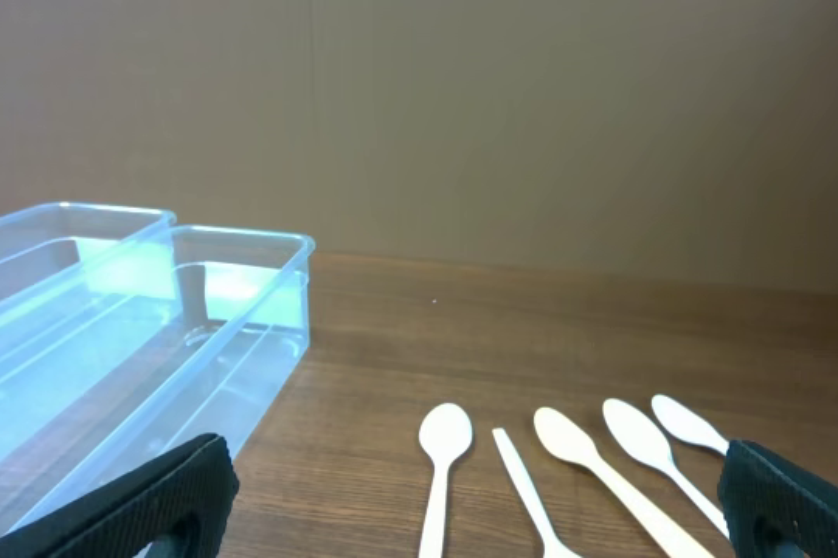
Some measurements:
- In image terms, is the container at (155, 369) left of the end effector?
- Yes.
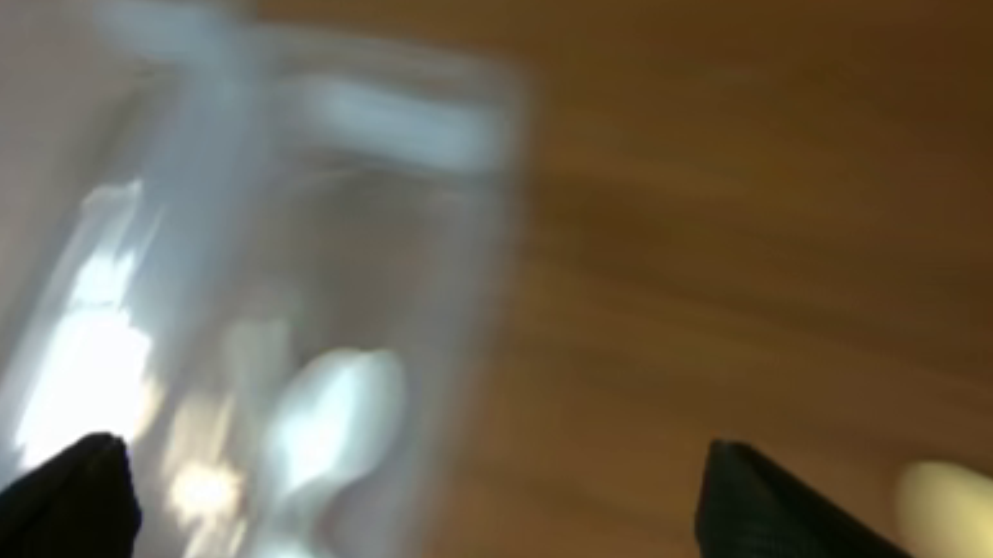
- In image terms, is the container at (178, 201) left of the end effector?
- Yes.
